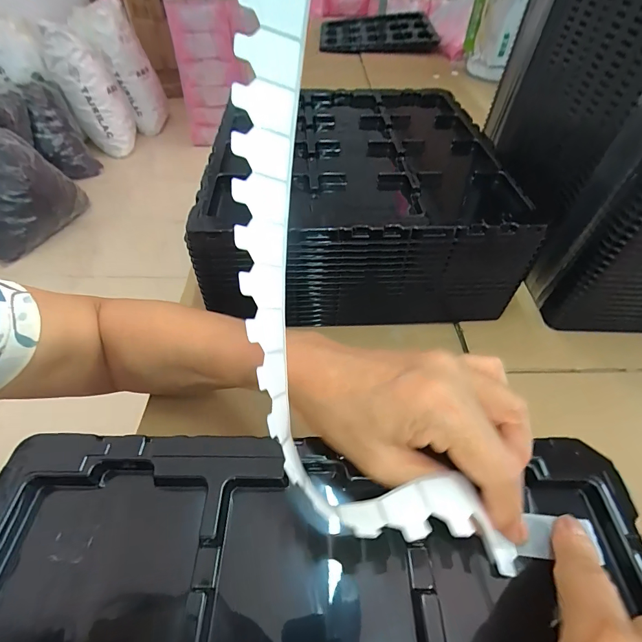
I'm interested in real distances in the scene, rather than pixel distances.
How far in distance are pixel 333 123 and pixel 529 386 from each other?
15.90 inches

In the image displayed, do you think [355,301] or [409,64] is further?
[409,64]

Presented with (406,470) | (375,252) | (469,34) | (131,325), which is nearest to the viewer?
(406,470)

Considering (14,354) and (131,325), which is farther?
(131,325)

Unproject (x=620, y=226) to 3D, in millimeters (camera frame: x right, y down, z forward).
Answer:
(263, -83, 323)

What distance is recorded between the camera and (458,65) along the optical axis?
100.6 centimetres

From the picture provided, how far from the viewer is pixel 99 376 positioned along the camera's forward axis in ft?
1.02

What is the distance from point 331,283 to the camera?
366mm

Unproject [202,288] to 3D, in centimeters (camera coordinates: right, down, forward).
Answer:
(-11.7, -3.2, 36.1)

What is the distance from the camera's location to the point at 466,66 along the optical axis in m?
0.98

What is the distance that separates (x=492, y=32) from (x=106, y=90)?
1.88m

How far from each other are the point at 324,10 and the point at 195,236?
88.70 inches

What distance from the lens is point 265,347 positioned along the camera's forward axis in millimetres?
162

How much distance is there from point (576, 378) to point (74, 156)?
2229mm

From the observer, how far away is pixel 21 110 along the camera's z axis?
5.558 ft

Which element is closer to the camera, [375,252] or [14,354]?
[14,354]

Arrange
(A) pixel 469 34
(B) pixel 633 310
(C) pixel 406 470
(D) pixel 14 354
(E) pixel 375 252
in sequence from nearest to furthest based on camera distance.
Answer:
(C) pixel 406 470
(D) pixel 14 354
(E) pixel 375 252
(B) pixel 633 310
(A) pixel 469 34

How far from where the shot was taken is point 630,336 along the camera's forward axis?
1.325 feet

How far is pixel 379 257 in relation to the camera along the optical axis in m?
0.34

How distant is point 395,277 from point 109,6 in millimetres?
2325

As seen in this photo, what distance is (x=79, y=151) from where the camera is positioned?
1.82 m

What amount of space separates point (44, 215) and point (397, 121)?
157.1 centimetres

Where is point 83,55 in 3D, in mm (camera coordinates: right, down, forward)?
(-1122, -1250, 1730)
